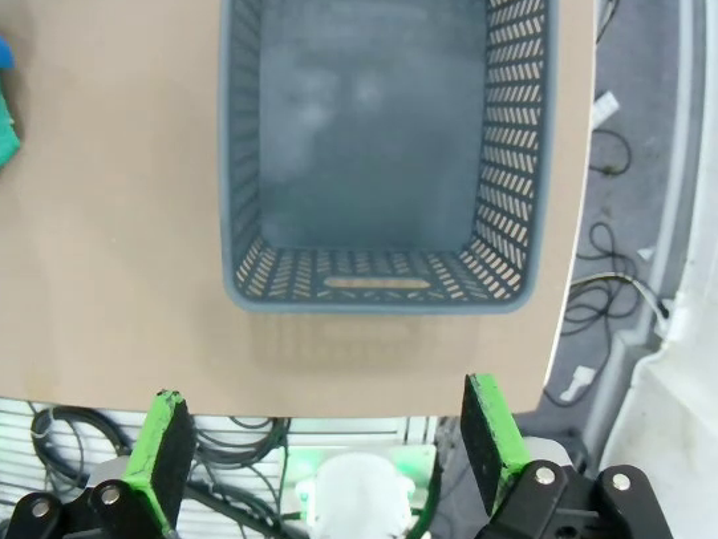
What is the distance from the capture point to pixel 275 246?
0.443 meters

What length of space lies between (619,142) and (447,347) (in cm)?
130.8

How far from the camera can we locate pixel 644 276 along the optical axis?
1525mm

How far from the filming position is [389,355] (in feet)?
1.571

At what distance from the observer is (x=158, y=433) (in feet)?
0.354

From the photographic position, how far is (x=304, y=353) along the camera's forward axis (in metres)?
0.473

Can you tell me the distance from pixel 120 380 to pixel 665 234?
1.713m

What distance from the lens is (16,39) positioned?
36.9 cm

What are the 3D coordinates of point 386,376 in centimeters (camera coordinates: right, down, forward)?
(2.9, 10.9, 48.5)

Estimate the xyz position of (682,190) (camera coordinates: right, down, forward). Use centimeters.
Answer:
(115.9, -29.3, 143.9)

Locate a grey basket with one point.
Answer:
[250,134]

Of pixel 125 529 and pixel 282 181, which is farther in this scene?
pixel 282 181

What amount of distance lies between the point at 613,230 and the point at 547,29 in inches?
55.11

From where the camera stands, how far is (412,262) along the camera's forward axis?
1.407 feet

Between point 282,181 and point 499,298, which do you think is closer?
point 499,298

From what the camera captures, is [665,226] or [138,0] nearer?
[138,0]

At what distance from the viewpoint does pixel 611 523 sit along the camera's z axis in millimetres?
90

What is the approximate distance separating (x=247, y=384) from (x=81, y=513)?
40.4 cm
